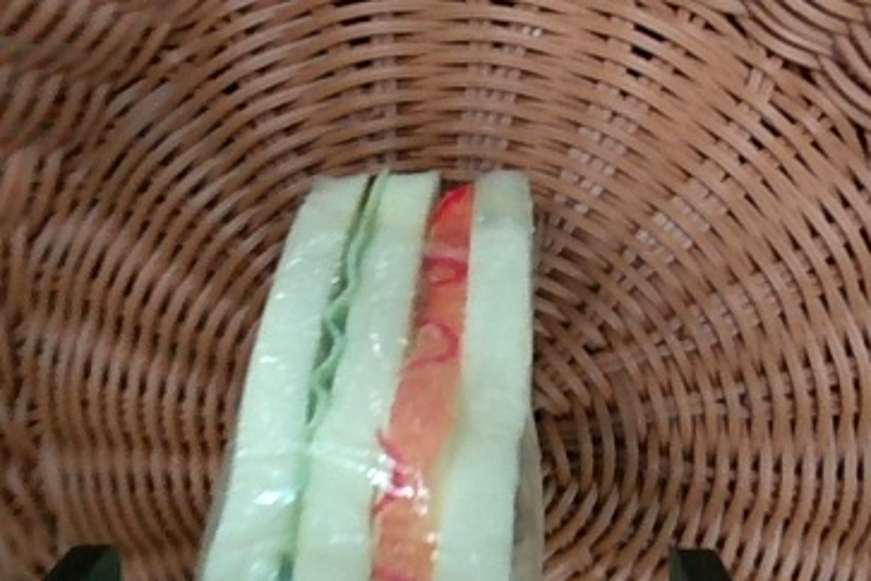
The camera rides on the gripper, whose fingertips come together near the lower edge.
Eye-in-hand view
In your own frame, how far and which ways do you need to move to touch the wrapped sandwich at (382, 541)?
left: 0.2 centimeters; up: 1.1 centimeters; back: 1.5 centimeters
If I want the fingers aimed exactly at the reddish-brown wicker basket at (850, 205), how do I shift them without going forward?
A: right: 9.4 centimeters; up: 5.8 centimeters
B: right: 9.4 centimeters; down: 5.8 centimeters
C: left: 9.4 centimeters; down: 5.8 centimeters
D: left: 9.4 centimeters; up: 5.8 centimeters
A: right: 9.4 centimeters; up: 5.8 centimeters
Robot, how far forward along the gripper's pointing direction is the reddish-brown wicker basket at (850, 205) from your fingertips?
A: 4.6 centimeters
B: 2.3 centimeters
A: 4.6 centimeters
